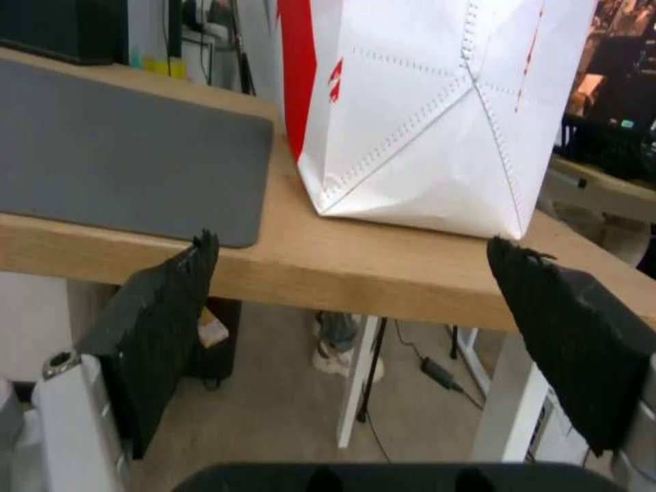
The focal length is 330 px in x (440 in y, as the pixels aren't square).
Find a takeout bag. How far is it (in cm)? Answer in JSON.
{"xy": [422, 106], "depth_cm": 24.5}
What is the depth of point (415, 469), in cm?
4.7
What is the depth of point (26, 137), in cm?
26.4
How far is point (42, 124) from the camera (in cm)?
29.7
